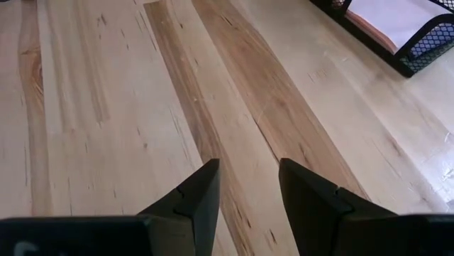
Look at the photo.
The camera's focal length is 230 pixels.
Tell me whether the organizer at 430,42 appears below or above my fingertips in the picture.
Above

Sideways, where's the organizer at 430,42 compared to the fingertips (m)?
Right by 0.164 m

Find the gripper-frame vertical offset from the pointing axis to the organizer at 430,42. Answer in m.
Up by 0.056 m

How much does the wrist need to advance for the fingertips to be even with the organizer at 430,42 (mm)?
About 120 mm

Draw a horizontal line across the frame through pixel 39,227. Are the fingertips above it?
Yes

